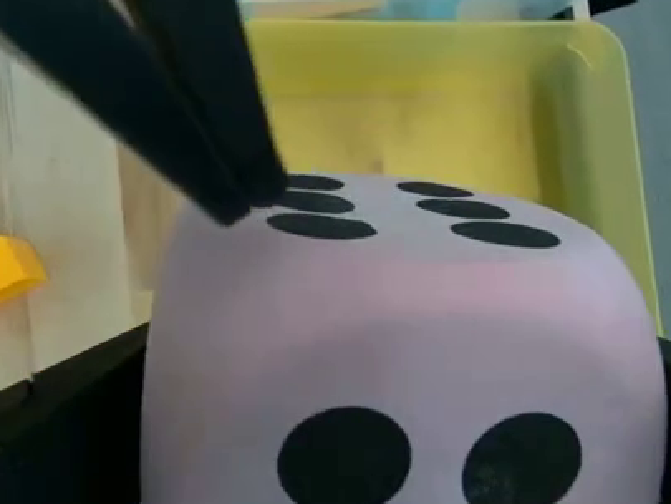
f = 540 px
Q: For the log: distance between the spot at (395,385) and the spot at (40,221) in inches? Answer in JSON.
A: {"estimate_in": 9.1}
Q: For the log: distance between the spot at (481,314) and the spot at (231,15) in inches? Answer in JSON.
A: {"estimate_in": 1.9}
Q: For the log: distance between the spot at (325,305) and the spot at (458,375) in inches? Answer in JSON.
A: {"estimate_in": 0.8}
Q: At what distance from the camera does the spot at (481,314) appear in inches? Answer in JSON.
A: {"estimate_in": 2.8}
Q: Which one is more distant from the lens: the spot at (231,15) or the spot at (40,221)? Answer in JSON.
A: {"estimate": "spot at (40,221)"}
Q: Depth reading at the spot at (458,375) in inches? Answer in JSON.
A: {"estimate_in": 2.7}
